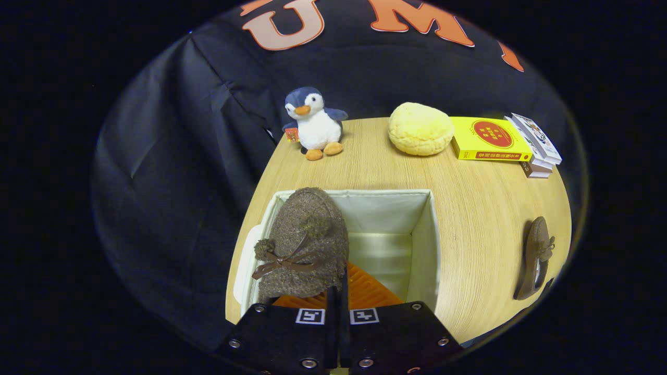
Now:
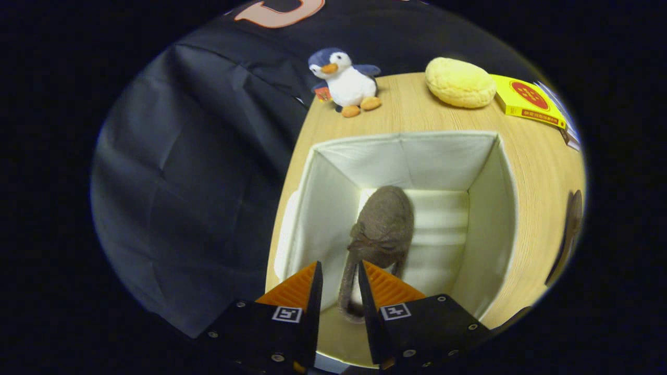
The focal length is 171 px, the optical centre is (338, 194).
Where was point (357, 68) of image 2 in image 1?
[327, 112]
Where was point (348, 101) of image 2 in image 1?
[313, 145]
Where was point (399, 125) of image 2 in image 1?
[356, 172]
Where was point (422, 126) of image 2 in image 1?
[376, 173]
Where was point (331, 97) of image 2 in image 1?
[298, 138]
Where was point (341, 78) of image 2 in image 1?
[310, 121]
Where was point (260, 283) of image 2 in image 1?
[220, 305]
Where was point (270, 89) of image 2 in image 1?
[245, 117]
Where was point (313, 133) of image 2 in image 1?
[277, 172]
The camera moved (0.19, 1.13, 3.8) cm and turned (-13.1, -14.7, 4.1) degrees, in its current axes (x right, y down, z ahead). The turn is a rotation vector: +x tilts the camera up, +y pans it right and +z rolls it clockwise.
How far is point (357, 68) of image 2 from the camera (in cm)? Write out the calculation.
In image 1: (327, 112)
Lens distortion: too large to triangulate
Estimated depth: about 29.3 cm
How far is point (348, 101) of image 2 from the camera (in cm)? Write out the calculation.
In image 1: (313, 145)
Lens distortion: too large to triangulate
Estimated depth: about 36.2 cm
